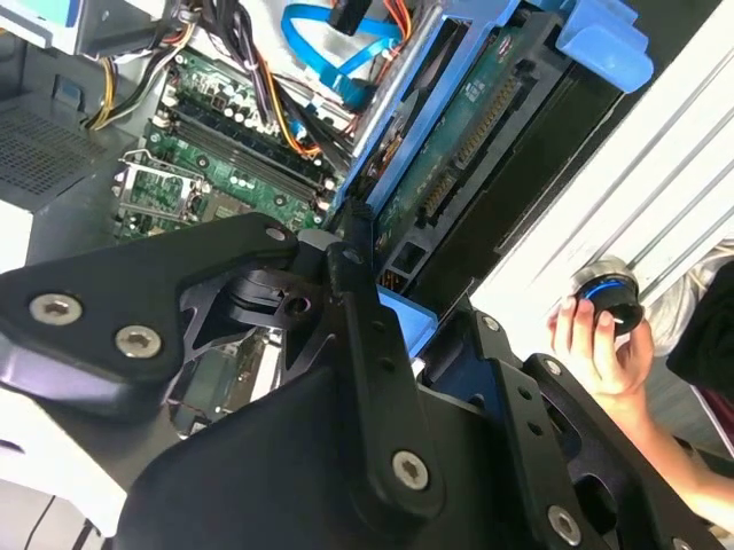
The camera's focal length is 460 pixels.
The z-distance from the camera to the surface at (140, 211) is 0.421 m.
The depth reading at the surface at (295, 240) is 0.112 m.
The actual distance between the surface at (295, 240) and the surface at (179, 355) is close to 0.050 m.
